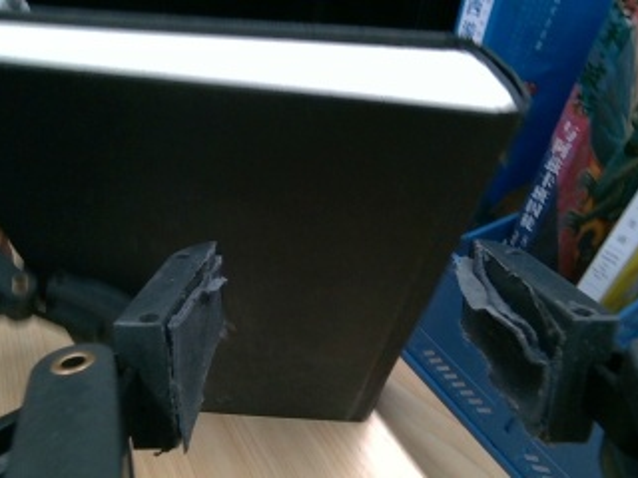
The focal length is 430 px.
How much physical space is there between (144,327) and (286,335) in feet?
0.413

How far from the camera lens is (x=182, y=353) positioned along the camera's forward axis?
0.072m

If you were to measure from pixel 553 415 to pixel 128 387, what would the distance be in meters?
0.067

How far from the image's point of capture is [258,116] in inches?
4.58

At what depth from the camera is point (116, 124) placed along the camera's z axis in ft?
0.394

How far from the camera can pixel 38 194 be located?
13.9 centimetres

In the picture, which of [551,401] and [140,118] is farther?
[140,118]

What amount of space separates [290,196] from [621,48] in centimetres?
18.4

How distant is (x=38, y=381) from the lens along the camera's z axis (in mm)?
61

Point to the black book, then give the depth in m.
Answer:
[286,228], 0.143 m

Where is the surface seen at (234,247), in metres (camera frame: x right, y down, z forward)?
(-0.030, 0.003, 0.151)

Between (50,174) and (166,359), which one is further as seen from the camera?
(50,174)

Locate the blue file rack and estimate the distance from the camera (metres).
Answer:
(473, 389), 0.248 metres

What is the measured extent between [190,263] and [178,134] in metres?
0.049

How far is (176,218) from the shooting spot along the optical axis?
0.144 m

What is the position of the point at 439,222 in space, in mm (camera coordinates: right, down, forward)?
(38, -5, 138)

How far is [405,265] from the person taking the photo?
0.153 meters

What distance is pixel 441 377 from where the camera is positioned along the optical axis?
26.8 cm

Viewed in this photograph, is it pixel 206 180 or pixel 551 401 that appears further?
pixel 206 180
